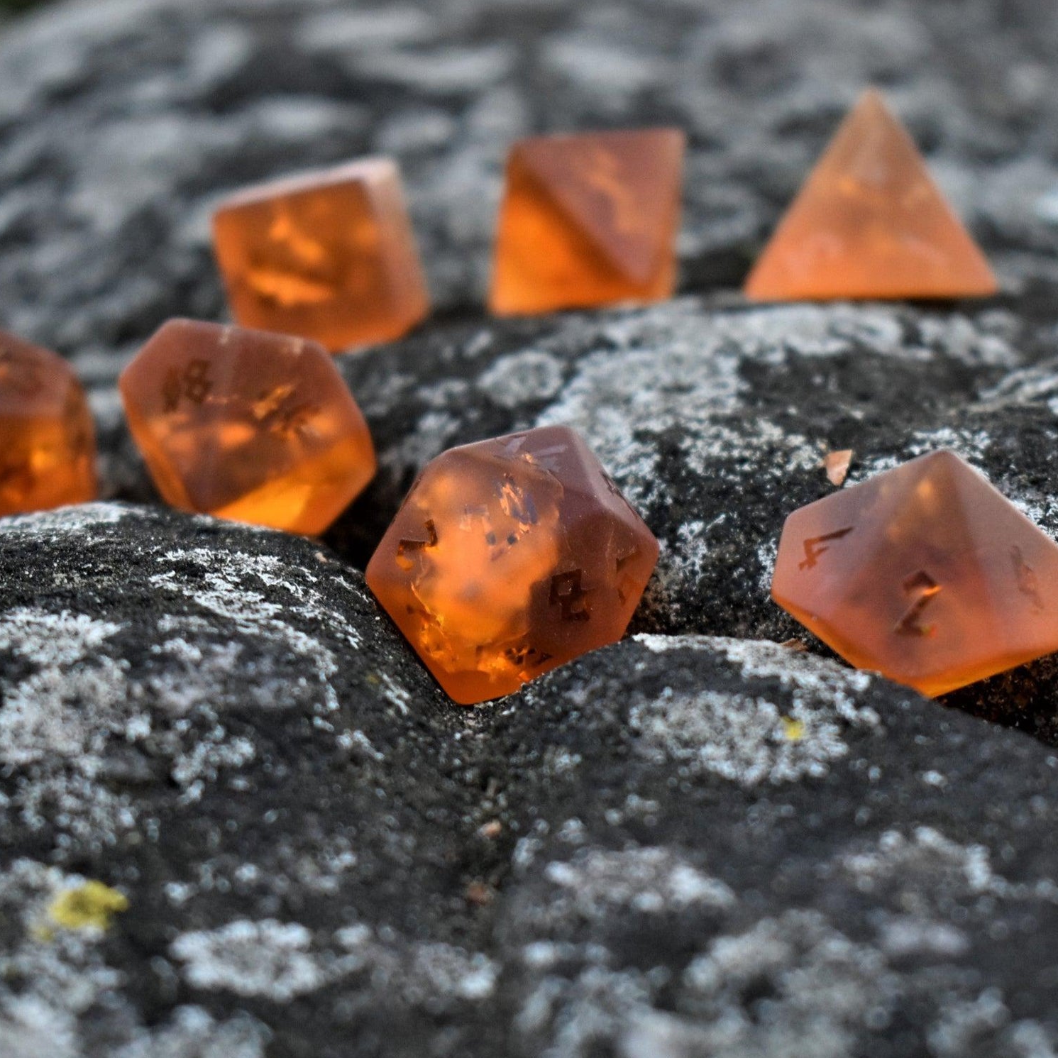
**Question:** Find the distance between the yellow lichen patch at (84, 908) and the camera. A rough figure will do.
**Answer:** Approximately 12 cm.

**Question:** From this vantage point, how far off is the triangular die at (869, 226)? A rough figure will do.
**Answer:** 19 cm.

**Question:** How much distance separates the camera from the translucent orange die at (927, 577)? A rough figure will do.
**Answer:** It's roughly 14 cm from the lens.

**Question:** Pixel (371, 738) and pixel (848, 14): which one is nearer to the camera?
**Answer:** Pixel (371, 738) is closer.

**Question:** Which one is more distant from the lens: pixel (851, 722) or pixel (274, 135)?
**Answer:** It's pixel (274, 135).

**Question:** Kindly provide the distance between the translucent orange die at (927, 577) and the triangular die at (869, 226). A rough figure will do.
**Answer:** 6 cm or so.

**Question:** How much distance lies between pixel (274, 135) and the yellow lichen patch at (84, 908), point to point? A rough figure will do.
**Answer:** Approximately 12 cm.

